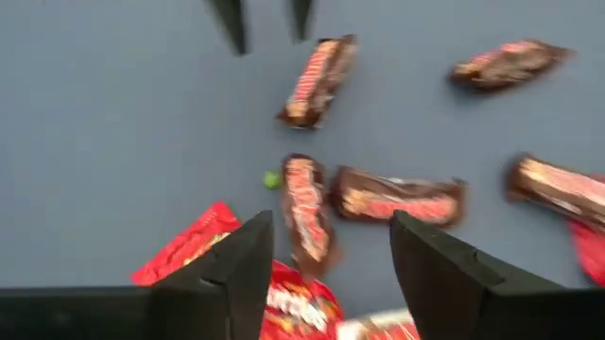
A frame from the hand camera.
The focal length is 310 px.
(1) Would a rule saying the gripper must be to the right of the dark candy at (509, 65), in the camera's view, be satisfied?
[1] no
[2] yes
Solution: [1] no
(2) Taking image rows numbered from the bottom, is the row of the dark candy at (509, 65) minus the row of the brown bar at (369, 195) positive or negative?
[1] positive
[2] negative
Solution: [1] positive
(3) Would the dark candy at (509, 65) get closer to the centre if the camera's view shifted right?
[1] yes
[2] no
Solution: [1] yes
